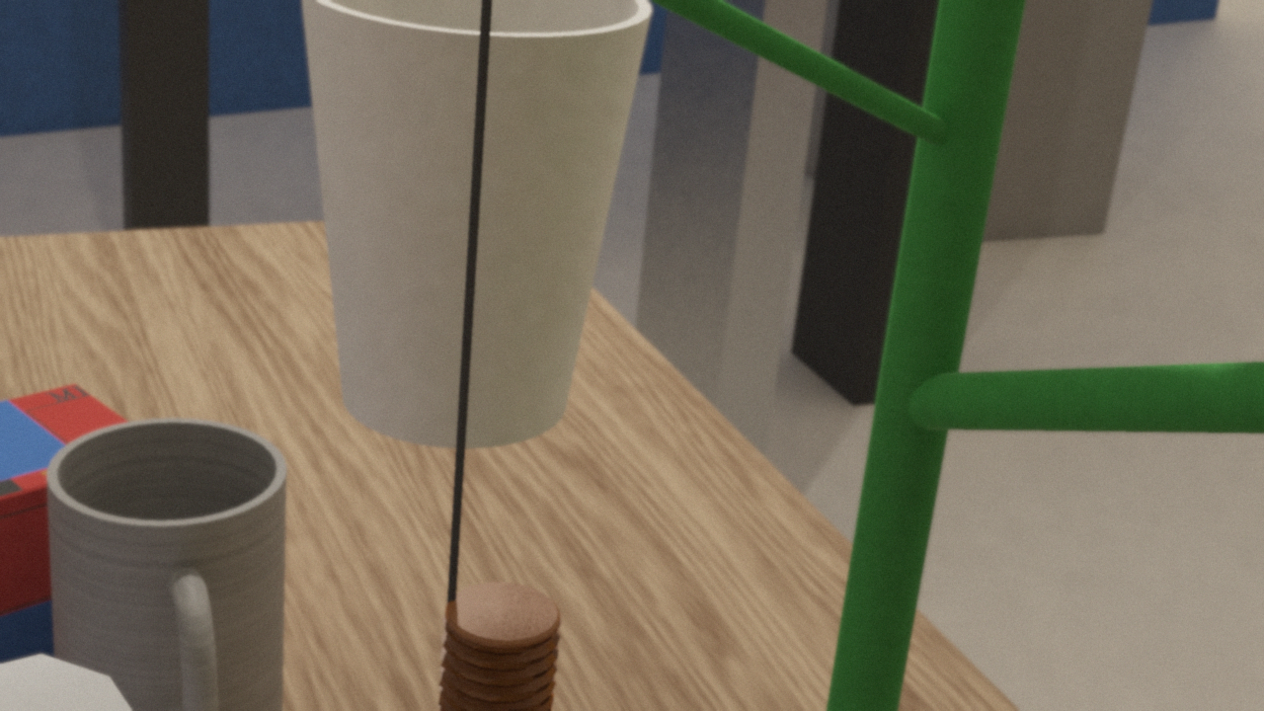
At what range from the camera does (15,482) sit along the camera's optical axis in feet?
1.903

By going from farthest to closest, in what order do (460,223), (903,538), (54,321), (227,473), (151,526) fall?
(54,321)
(227,473)
(151,526)
(460,223)
(903,538)

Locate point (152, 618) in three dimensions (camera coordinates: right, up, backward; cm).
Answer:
(-14.3, -7.8, -53.0)

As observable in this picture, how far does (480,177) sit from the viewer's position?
0.880 feet

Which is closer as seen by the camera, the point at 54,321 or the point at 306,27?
the point at 306,27

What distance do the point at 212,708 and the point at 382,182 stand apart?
174mm

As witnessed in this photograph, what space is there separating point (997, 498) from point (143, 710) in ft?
5.951

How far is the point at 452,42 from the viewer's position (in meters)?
0.403

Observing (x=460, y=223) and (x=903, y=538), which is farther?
(x=460, y=223)

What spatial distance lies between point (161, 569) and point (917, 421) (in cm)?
25.4

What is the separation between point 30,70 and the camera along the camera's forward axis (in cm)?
319.0

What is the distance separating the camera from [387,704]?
0.621 meters

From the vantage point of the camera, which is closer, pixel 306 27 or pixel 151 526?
pixel 306 27

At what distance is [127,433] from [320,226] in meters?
0.494

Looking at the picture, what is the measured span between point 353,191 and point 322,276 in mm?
561

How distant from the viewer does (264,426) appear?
81.0cm

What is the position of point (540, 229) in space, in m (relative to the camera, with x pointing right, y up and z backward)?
(-0.022, 0.031, -0.433)

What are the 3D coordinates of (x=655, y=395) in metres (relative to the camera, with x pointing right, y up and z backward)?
(0.011, -0.020, -0.879)

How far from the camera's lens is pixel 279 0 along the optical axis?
3.429 meters

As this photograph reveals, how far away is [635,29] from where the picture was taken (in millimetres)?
427

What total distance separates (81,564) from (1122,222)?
3.036 meters

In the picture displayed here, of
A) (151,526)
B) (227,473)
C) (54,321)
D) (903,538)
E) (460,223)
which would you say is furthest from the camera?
(54,321)

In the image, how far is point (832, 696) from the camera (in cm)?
40.8
